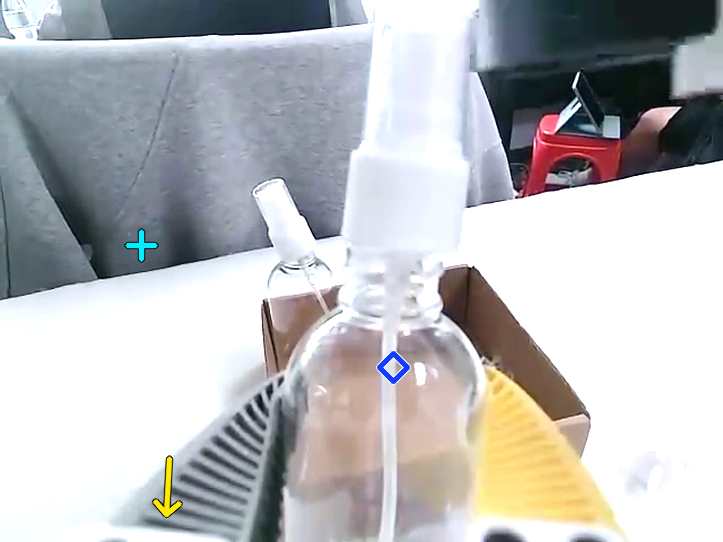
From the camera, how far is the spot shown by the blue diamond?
The spot shown by the blue diamond sits about 10.1 cm away.
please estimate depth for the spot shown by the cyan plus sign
I'd say 54.8 cm.
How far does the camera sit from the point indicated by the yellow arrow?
7.9 cm from the camera.
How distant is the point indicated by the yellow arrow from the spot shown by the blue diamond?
The distance is about 4.6 cm.
